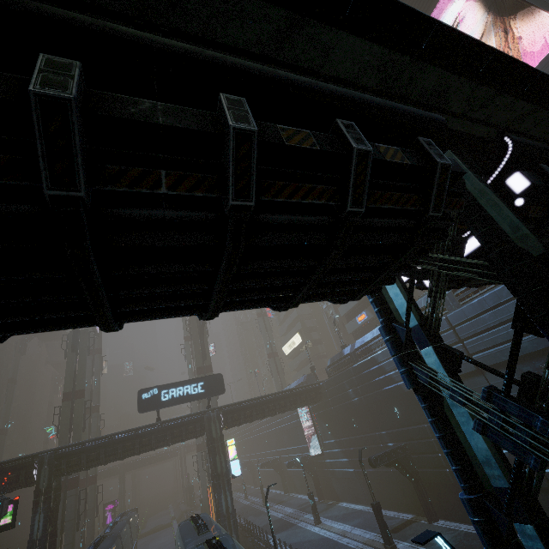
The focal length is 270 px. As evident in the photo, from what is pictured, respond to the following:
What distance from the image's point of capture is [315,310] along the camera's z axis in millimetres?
63781

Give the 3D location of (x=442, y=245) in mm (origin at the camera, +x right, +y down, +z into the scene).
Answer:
(3489, -598, 5711)

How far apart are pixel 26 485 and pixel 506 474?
31.8 meters

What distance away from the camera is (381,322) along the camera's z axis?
6000mm

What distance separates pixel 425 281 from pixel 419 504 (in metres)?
24.5

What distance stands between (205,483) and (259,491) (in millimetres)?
16064

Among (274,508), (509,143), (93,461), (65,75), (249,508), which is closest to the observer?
(65,75)

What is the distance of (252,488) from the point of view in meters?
57.3

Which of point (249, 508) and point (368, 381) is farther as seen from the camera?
point (249, 508)

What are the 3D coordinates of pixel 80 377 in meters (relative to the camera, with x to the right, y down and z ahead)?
(-24.31, 12.93, 34.34)

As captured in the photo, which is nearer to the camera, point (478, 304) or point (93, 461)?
point (478, 304)

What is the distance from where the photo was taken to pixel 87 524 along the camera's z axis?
114 ft

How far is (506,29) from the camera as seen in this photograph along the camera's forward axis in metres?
37.7

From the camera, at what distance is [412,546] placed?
17531 millimetres

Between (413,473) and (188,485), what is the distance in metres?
58.6

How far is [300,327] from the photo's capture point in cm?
6062

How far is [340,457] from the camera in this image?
30.1 m

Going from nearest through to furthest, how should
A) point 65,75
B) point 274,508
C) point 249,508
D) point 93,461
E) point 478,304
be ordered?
point 65,75, point 478,304, point 93,461, point 274,508, point 249,508

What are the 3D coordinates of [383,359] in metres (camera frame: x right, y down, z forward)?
(9.42, 7.41, 23.83)

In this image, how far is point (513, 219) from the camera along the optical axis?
439 centimetres

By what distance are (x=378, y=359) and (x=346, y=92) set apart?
2456 cm

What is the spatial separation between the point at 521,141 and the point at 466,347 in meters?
16.5

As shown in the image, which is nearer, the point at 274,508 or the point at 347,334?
the point at 274,508
